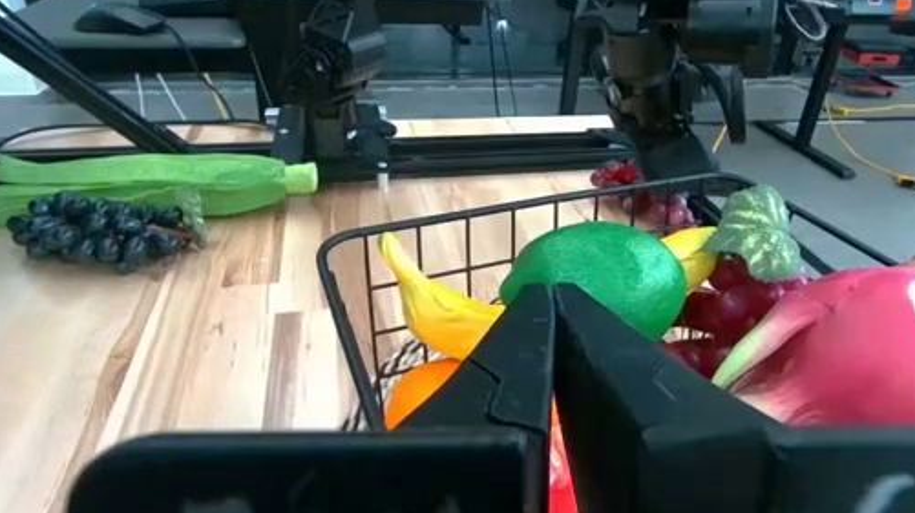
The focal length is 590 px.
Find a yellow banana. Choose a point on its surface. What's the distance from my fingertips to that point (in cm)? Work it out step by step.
Where the fingertips would meet: pixel (557, 304), depth ≈ 10.9 cm
Yellow banana: pixel (698, 265), depth ≈ 32.1 cm
Ahead = object depth − fingertip depth = 32.1 − 10.9 = 21.2 cm
Right of the fingertips ≈ 9.7 cm
Down from the fingertips ≈ 1.5 cm
Straight-line distance = √(ahead² + right² + down²) = √(21.2² + 9.7² + 1.5²) = 23.4 cm
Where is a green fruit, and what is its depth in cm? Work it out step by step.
Position in the image: (609, 258)
Edge pixels: (522, 254), (683, 292)
Apparent span = √((683 − 522)² + (292 − 254)²) = 165 px
Physical span ≈ 7.4 cm
Depth = focal length × physical span ÷ apparent span = 590 × 7.4 ÷ 165 = 26.5 cm
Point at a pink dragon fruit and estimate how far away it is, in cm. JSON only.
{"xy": [884, 347], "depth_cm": 22.0}
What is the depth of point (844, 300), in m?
0.24
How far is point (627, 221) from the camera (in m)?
0.57
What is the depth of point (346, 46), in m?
0.57
